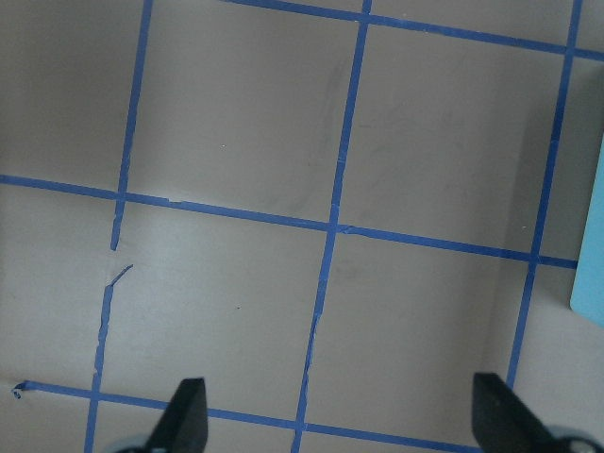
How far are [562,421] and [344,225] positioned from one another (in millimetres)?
355

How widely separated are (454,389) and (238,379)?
0.843 ft

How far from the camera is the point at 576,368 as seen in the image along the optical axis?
52.1 centimetres

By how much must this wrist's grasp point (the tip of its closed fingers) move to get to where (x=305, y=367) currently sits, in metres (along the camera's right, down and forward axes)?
(-0.010, 0.109, 0.359)

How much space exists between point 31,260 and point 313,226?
33.2 centimetres

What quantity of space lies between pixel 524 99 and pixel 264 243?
13.39 inches

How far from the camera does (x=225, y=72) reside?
19.61 inches

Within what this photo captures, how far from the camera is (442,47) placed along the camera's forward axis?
1.629ft

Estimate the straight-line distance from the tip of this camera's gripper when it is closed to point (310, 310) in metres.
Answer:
0.36

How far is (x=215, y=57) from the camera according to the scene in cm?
49.7

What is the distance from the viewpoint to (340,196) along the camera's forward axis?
507mm

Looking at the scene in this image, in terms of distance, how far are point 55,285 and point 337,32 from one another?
438 mm

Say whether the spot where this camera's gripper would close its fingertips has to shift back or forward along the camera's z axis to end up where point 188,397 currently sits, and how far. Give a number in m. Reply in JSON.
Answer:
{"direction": "back", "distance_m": 0.030}

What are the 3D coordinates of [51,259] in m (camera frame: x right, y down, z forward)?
(-0.295, 0.038, 0.511)

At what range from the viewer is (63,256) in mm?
511

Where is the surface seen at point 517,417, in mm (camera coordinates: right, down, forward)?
(57, 51, 116)

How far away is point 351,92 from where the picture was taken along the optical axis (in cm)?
50.0

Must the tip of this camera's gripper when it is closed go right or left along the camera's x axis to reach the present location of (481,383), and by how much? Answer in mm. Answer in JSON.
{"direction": "right", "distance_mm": 44}

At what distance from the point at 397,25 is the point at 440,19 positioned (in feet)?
0.16

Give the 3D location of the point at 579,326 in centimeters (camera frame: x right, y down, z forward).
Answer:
(32.6, 11.8, 51.7)

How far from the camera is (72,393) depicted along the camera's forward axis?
521 millimetres

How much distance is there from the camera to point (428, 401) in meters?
0.52
